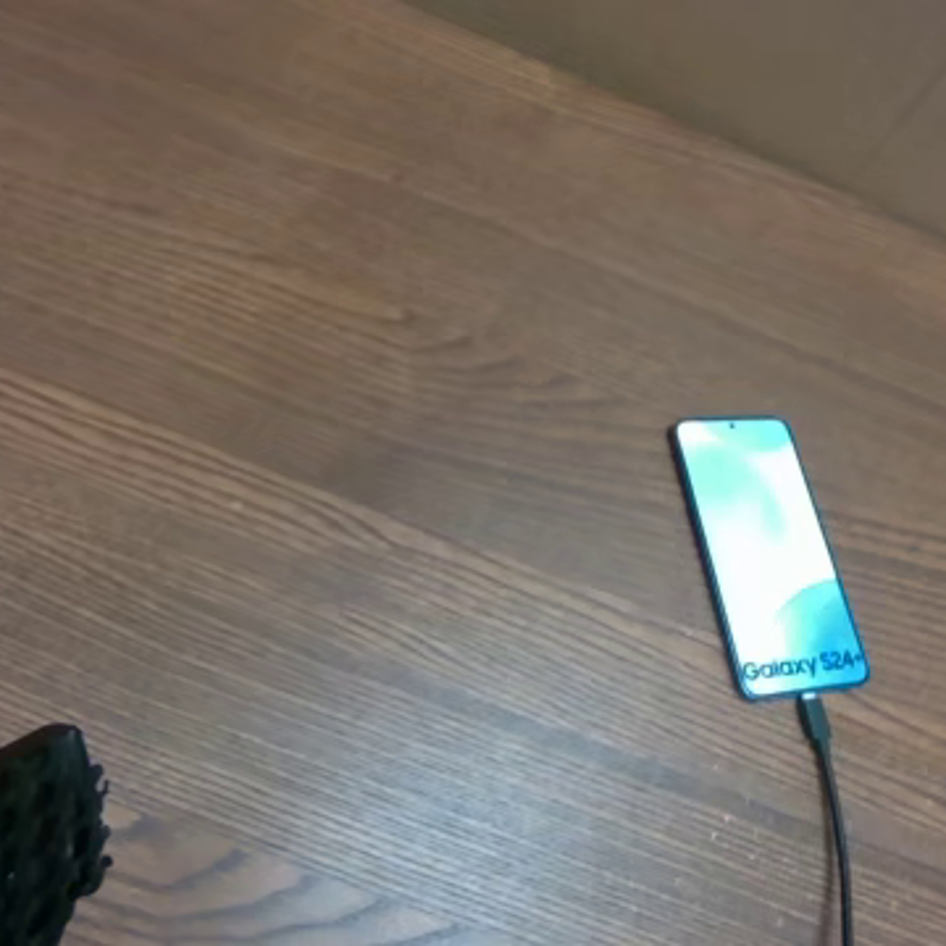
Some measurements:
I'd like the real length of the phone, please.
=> 153 millimeters.
